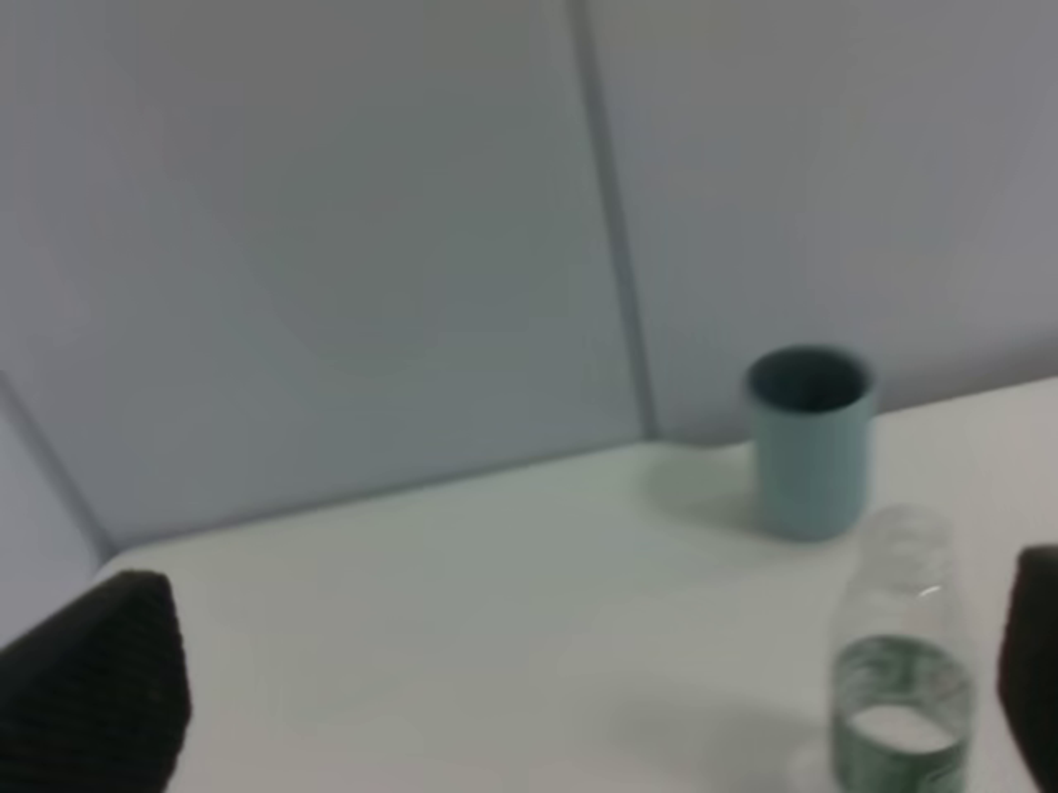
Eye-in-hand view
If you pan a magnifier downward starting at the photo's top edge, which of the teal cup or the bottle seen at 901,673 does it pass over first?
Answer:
the teal cup
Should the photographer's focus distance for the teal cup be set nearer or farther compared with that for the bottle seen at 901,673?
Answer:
farther
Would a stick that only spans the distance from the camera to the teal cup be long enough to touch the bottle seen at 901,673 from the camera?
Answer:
yes
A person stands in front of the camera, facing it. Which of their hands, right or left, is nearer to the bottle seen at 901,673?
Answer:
left
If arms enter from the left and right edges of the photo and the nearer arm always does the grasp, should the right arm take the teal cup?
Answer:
yes
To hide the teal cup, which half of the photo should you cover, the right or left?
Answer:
right
